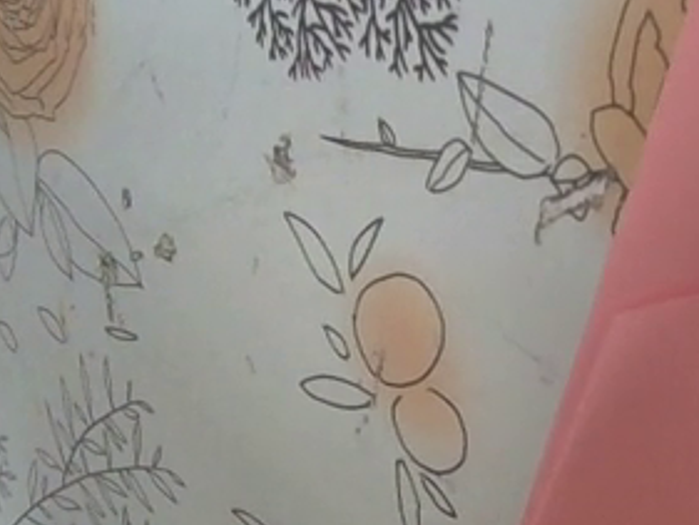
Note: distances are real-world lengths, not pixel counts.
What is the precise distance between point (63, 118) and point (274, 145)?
0.141 feet

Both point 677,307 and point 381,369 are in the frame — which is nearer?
point 677,307

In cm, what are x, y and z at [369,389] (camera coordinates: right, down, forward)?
(0.2, 1.3, 10.0)

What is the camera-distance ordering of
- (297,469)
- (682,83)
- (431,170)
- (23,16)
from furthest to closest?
(23,16) → (297,469) → (431,170) → (682,83)

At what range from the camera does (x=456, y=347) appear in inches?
3.55

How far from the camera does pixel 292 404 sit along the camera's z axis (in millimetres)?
110

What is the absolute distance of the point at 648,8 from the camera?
7.1 centimetres

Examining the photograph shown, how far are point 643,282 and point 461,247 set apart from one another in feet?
0.063

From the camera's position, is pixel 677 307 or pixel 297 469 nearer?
pixel 677 307

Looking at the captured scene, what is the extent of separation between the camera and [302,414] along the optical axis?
0.109m

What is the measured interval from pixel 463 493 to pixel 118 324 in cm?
6.1

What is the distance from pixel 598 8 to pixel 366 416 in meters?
0.047

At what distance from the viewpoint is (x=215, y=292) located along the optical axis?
118 mm

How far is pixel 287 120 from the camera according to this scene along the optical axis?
10.3 centimetres

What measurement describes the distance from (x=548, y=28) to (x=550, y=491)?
0.038 meters

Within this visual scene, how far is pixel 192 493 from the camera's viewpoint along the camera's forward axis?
0.426 feet

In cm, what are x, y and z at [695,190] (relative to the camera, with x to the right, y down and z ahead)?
(2.5, -0.5, 6.9)

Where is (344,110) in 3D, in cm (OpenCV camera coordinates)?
(0.0, -1.4, 9.6)

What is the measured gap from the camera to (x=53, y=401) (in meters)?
0.155

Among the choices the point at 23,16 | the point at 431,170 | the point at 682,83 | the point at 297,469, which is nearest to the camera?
the point at 682,83

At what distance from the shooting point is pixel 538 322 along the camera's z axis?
0.082 metres

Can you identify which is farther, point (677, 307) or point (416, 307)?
point (416, 307)
